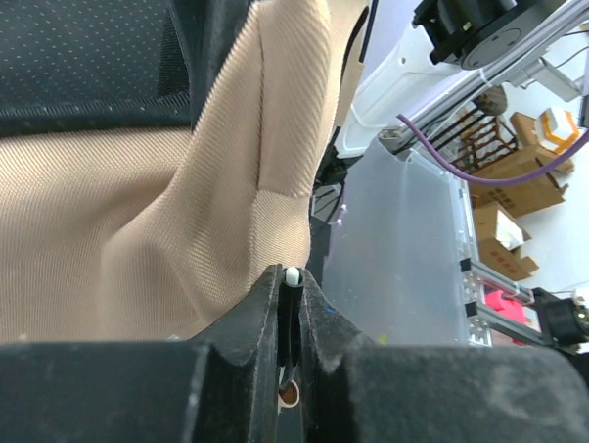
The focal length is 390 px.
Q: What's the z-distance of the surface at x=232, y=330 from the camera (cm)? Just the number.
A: 8.4
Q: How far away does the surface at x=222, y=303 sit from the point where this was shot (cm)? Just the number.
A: 17.3
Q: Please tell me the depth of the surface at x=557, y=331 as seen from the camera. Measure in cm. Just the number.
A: 91.5
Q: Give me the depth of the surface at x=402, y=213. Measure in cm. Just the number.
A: 83.8
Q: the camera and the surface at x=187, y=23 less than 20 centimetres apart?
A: yes
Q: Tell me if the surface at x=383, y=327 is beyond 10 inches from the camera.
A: yes
